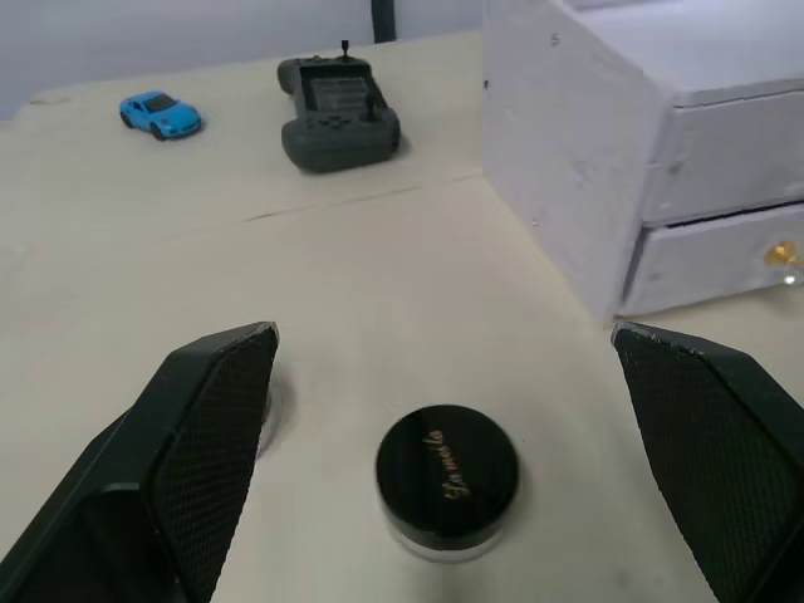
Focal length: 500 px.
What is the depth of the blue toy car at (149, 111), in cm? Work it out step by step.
Real span: about 7.4 cm
Edge pixels: (123, 100), (195, 130)
Span in pixels = sqrt((195 - 123)^2 + (130 - 100)^2) = 78 px
Depth = focal length * real span / span in pixels = 500 * 7.4 / 78 = 47.4 cm
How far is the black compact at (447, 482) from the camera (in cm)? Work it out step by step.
Real span: about 5.4 cm
Edge pixels: (447, 406), (447, 560)
Span in pixels = 560 - 406 = 154 px
Depth = focal length * real span / span in pixels = 500 * 5.4 / 154 = 17.5 cm
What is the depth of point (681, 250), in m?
0.220
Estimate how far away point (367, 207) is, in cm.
35.7
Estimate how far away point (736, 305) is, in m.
0.251
